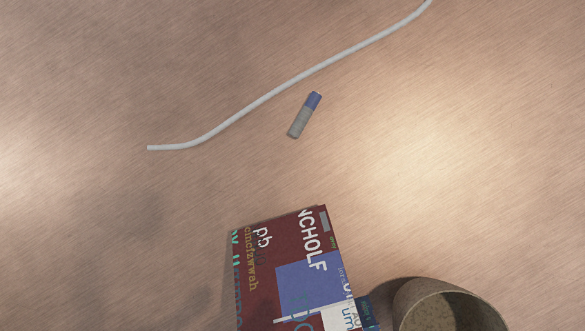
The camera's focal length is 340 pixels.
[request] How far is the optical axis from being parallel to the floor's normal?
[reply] 5°.
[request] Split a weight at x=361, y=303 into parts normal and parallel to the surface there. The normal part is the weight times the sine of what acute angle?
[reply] 0°.
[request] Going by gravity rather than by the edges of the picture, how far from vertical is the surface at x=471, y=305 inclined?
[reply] 10°.
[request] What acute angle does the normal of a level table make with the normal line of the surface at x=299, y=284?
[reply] 39°.
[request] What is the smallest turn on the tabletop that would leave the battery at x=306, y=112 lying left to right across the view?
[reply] 60°.
